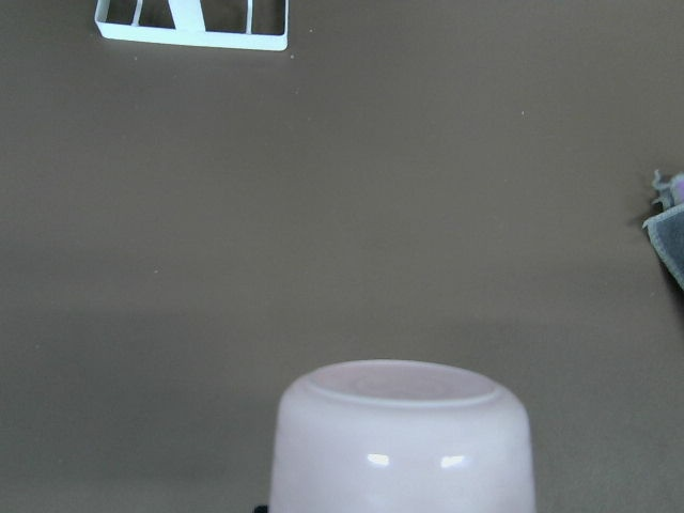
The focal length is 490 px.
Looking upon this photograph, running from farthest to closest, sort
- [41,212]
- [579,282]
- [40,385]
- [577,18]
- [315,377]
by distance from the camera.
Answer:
[577,18] → [579,282] → [41,212] → [40,385] → [315,377]

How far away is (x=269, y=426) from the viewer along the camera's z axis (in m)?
0.286

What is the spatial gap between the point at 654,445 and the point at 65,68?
1.502 feet

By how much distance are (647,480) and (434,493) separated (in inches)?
11.26

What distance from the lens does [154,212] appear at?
0.316 metres

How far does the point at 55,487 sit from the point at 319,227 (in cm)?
20.9

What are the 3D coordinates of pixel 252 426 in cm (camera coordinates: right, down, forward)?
(-5.2, 9.9, 28.5)

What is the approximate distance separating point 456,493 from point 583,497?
0.257 m

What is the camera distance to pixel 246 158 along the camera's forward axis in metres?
0.333

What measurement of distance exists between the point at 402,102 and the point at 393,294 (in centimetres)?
14.3

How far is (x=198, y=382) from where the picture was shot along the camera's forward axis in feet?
0.949

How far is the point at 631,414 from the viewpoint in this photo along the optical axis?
31.1 centimetres

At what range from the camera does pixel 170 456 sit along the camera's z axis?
0.276m

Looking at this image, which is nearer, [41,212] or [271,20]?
[41,212]

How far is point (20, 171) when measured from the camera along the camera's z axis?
1.031ft

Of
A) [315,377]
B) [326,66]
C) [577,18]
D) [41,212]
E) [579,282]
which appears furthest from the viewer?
[577,18]

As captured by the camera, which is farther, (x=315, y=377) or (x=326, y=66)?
(x=326, y=66)

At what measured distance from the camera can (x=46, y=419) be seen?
0.275 metres

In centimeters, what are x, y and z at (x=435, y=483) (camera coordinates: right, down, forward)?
(1.7, 4.1, 9.0)

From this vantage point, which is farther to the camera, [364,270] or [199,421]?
[364,270]

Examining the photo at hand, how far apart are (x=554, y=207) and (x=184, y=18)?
0.284m

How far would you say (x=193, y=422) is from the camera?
283 millimetres

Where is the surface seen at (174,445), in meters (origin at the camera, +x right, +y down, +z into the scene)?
(-0.095, 0.107, 0.278)
